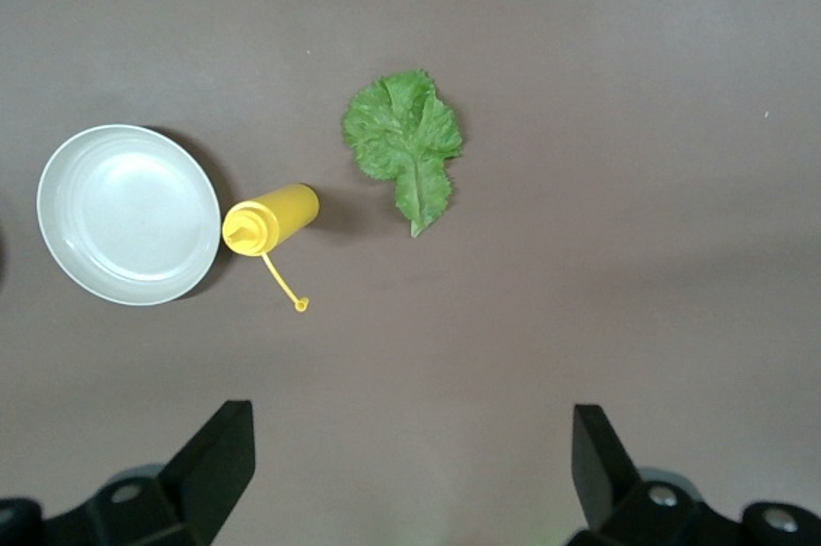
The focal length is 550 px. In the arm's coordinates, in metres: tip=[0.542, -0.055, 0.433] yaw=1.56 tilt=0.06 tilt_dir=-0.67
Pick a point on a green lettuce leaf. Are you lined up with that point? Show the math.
Green lettuce leaf: at (402, 132)
Going straight down, the gripper lands at: (455, 206)
Gap right in the picture: about -0.055 m
Gap up in the picture: about 0.080 m
Picture right, in the arm's axes = (cos(yaw), sin(yaw)) = (cos(1.56), sin(1.56)) = (0.011, 1.000)
Picture up, in the arm's axes = (-sin(yaw), cos(yaw)) = (-1.000, 0.011)
Move = gap right * picture right + gap up * picture up = -0.055 * (0.011, 1.000) + 0.080 * (-1.000, 0.011) = (-0.081, -0.054) m
Goal = tip + move = (0.542, -0.055) + (-0.081, -0.054) = (0.461, -0.109) m
Length of the move = sqrt((-0.081)^2 + (-0.054)^2) = 0.097 m
Lined up (within 0.02 m)? 0.097 >= 0.02, so no
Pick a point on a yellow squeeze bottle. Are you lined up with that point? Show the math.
Yellow squeeze bottle: at (258, 224)
Going straight down, the gripper lands at: (455, 206)
Gap right in the picture: about -0.163 m
Gap up in the picture: about 0.006 m, after correcting for the viewing angle (in raw pixels, the point is below the landing spot)
Picture right, in the arm's axes = (cos(yaw), sin(yaw)) = (cos(1.56), sin(1.56)) = (0.011, 1.000)
Picture up, in the arm's axes = (-sin(yaw), cos(yaw)) = (-1.000, 0.011)
Move = gap right * picture right + gap up * picture up = -0.163 * (0.011, 1.000) + 0.006 * (-1.000, 0.011) = (-0.008, -0.163) m
Goal = tip + move = (0.542, -0.055) + (-0.008, -0.163) = (0.534, -0.218) m
Length of the move = sqrt((-0.008)^2 + (-0.163)^2) = 0.163 m
Lined up (within 0.02 m)? 0.163 >= 0.02, so no
